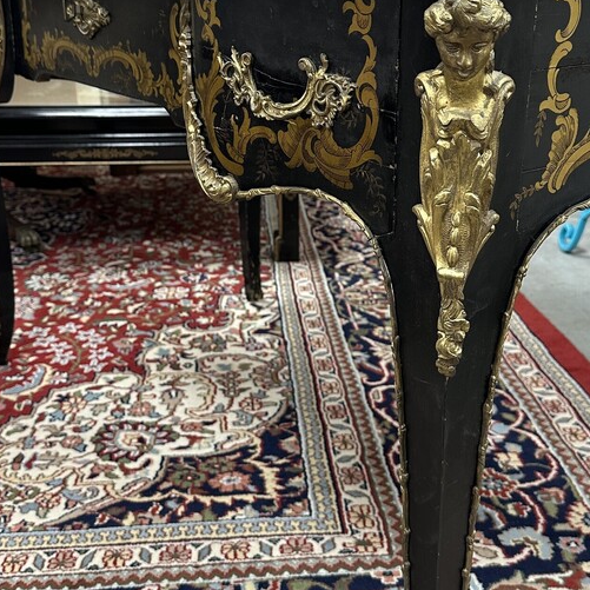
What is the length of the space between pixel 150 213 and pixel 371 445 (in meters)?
1.69

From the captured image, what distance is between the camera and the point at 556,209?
0.79m

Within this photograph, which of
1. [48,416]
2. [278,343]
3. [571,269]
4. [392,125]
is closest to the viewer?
[392,125]

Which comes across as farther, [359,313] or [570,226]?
[570,226]

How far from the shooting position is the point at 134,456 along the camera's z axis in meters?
1.60

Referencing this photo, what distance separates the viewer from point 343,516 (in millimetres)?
1414

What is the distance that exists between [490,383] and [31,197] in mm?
2757

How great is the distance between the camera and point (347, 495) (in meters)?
1.47

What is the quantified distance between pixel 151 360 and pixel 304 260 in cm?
77

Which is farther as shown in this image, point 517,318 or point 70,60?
point 517,318

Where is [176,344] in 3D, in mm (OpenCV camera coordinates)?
(-282, 116, 2052)

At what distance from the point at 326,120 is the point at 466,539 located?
0.43m

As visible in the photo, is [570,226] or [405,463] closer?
[405,463]

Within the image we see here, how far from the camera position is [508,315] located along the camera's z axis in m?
0.79

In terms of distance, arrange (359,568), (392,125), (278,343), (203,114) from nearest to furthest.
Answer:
(392,125) < (203,114) < (359,568) < (278,343)

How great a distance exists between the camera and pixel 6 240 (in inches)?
74.6

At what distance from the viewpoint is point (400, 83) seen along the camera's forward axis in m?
0.71

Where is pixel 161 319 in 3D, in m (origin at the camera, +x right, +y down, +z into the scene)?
(-0.34, 0.06, 2.19)

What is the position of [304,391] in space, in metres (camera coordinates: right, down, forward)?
(0.02, 0.20, 1.82)

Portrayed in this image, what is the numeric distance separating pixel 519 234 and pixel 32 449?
115 cm

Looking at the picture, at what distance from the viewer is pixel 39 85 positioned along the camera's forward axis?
293 cm

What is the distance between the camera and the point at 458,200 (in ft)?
2.28

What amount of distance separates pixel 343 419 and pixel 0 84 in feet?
2.94
